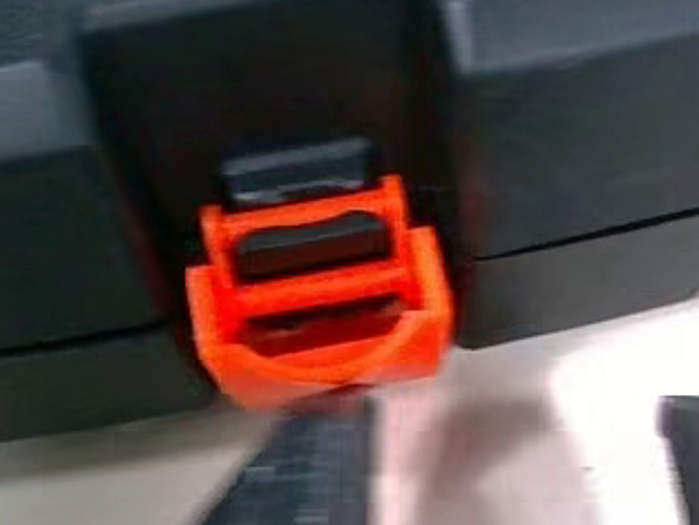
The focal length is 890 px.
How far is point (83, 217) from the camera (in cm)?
8.6
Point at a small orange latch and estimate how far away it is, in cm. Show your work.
Pixel: (304, 316)
Opposite edges: (193, 315), (444, 274)
Size in pixels = sqrt((444 - 193)^2 + (315 - 274)^2) = 254 px
Real size: about 2.7 cm
Depth = focal length * real size / size in pixels = 890 * 2.7 / 254 = 9.5 cm
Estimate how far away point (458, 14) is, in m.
0.083
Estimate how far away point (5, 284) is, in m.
0.091
